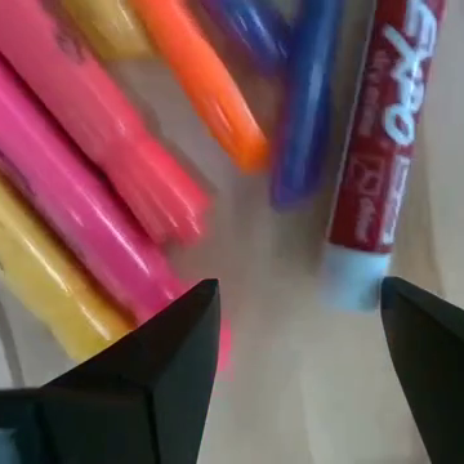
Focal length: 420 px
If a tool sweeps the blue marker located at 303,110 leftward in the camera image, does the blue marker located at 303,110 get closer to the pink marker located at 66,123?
Yes

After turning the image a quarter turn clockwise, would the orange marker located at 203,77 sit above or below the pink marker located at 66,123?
Below

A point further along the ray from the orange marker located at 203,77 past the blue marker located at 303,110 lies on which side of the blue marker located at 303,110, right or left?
Right

